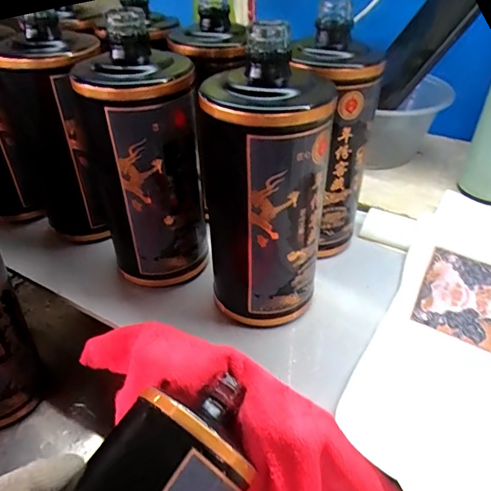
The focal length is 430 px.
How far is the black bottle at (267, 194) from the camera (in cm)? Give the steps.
Endpoints: (279, 21), (242, 324)
True span ≈ 20.5 cm
Apparent span = √((279 − 242)² + (324 − 21)²) = 305 px
Distance = focal length × true span / apparent span = 430 × 20.5 / 305 = 28.9 cm
